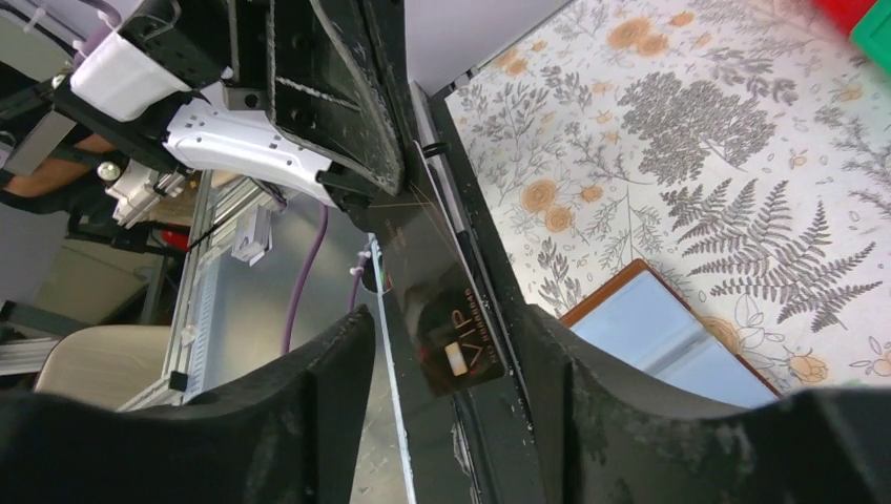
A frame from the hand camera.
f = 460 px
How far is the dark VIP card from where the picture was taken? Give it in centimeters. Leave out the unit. 16.1
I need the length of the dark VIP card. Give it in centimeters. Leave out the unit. 7.5
